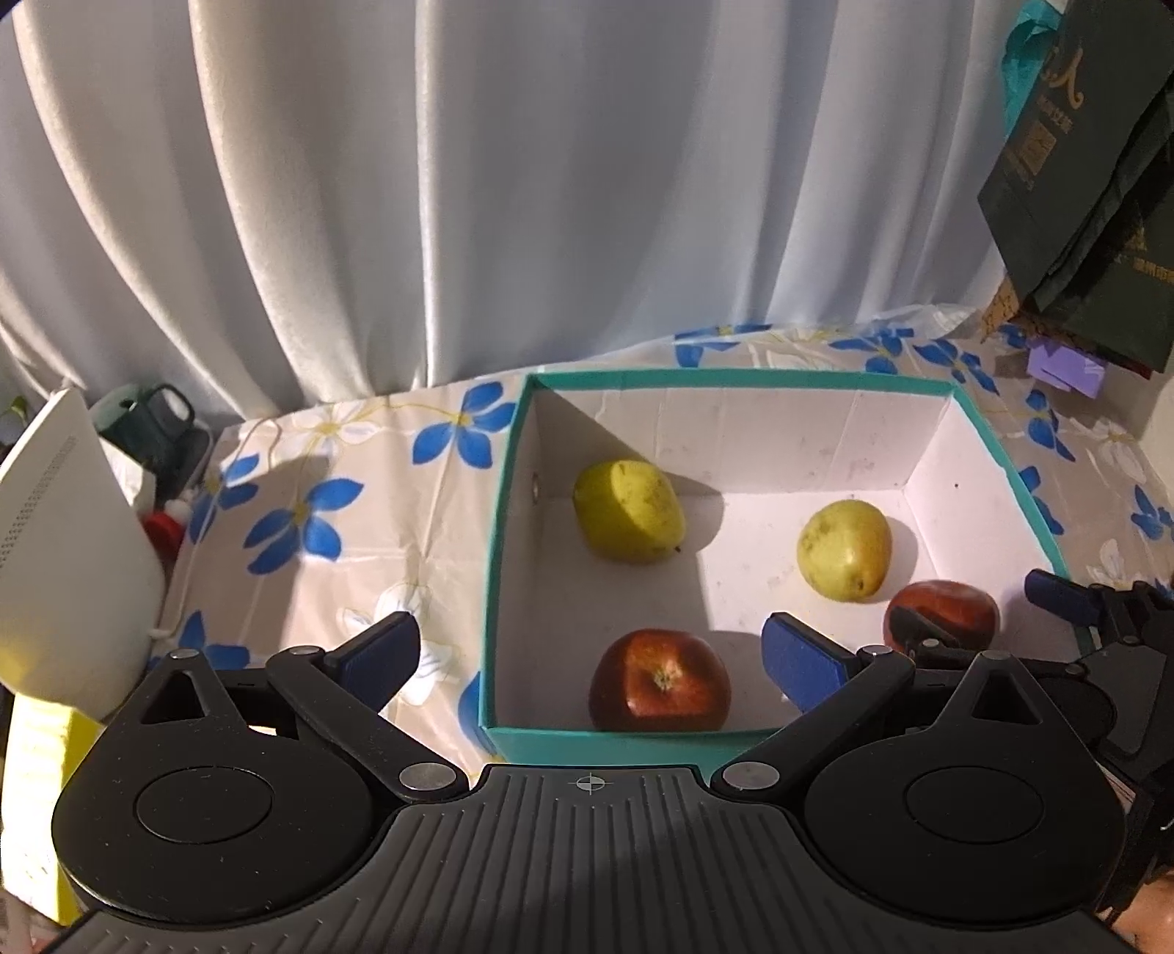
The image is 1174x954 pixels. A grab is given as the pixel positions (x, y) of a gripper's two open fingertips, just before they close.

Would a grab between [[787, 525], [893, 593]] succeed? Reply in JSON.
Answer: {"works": true}

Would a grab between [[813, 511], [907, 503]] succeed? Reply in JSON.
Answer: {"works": false, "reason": "slips"}

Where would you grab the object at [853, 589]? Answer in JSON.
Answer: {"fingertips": [[776, 557], [899, 559]]}

